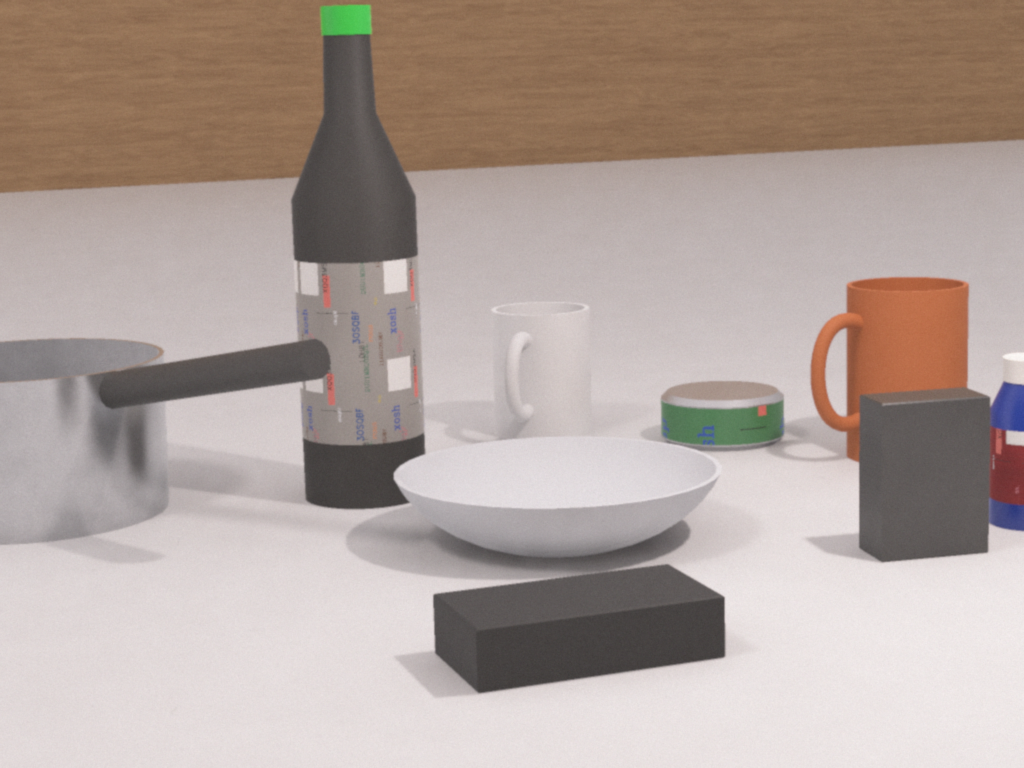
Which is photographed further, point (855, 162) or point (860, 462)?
point (855, 162)

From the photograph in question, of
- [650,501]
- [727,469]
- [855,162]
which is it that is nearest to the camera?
[650,501]

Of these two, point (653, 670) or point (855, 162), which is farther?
point (855, 162)

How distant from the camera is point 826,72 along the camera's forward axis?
4.62 m

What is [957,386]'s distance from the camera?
1.25m

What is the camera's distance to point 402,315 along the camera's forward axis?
1.18 m

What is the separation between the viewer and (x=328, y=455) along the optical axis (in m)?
1.18

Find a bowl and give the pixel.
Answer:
(558, 485)

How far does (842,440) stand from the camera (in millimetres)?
1344

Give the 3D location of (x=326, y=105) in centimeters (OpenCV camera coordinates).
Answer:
(-11.1, -16.7, 117.2)

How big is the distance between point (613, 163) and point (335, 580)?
3429mm

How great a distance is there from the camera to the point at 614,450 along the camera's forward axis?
1.17m

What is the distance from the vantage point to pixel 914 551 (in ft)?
3.39

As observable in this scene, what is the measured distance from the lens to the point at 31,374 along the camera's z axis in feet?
4.17

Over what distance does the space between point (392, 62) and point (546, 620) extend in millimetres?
3515

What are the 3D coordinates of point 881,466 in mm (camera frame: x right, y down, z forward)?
(194, 43, 1023)

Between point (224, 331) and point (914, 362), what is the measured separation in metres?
0.89

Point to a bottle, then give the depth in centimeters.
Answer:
(357,286), 116.1 centimeters

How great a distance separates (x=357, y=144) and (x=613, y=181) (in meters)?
2.70
